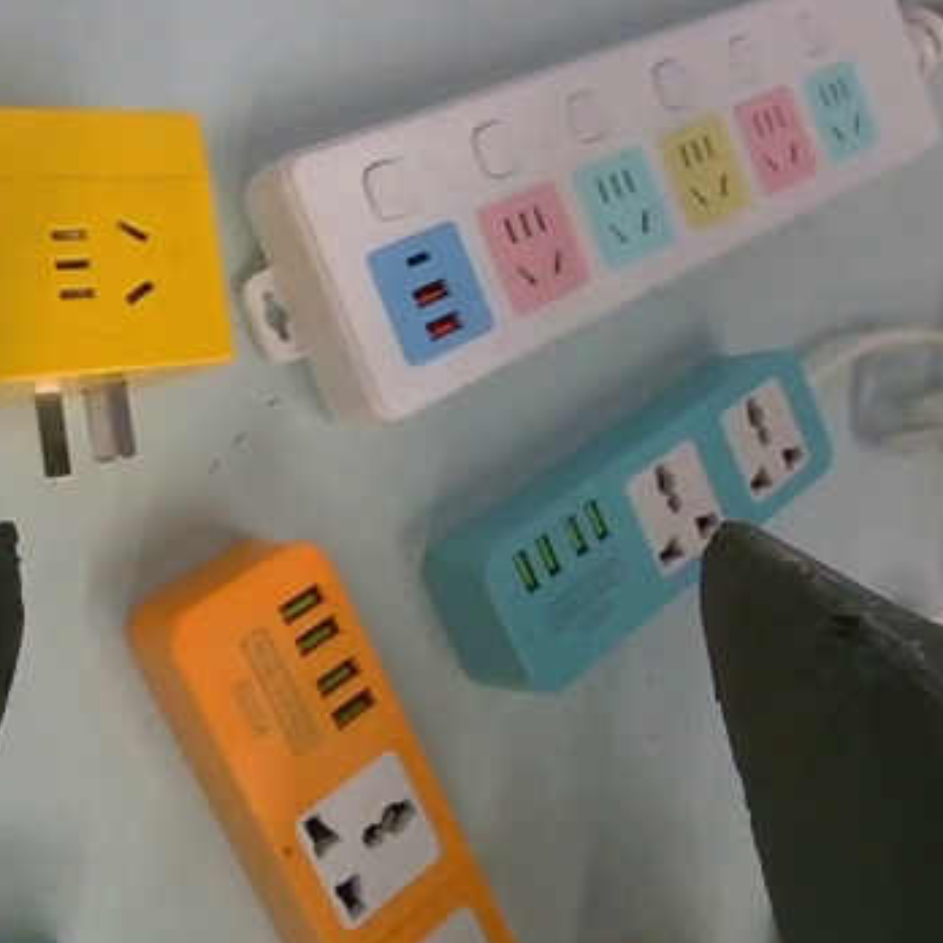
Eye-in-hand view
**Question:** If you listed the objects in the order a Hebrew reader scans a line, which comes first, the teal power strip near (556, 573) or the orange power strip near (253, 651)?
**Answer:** The teal power strip

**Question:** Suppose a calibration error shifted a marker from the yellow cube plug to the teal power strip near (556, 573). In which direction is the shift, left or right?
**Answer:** Right

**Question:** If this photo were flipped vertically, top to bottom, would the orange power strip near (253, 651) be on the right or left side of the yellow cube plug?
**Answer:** Right

